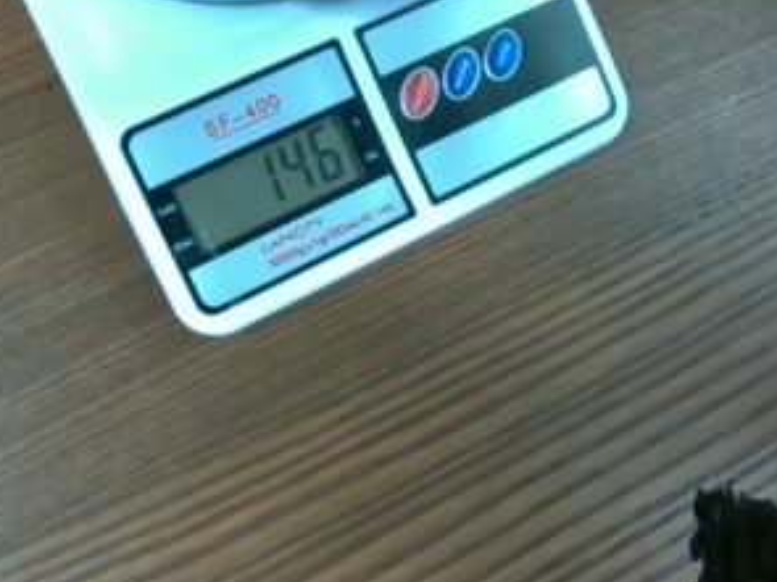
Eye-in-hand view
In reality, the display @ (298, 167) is 2.0 cm wide.
